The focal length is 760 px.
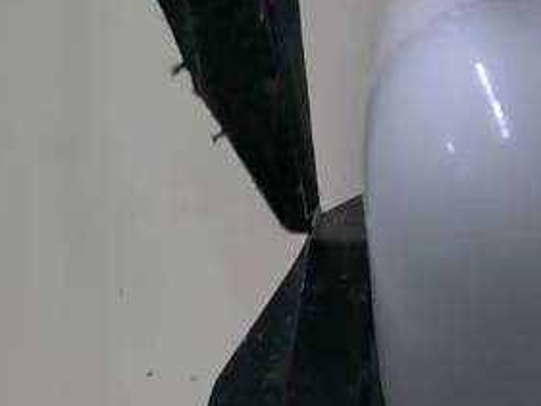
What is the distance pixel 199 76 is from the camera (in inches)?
2.82

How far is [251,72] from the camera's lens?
0.070 metres

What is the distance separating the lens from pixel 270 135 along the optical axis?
0.238 feet

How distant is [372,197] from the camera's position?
62 millimetres

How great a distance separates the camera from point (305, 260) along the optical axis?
0.240 feet

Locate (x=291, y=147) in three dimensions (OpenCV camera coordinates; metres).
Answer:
(0.002, -0.005, 0.073)

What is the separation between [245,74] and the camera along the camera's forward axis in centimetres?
7.0

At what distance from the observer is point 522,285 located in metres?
0.053

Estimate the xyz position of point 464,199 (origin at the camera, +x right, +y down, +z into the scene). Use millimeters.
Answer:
(14, 0, 54)

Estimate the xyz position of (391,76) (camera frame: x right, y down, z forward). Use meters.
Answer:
(0.010, -0.011, 0.062)

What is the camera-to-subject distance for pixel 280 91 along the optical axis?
71mm

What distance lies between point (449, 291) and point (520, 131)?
0.013 metres

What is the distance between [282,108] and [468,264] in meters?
0.026

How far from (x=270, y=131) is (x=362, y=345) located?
0.071ft

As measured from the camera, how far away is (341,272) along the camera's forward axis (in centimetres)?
7.2
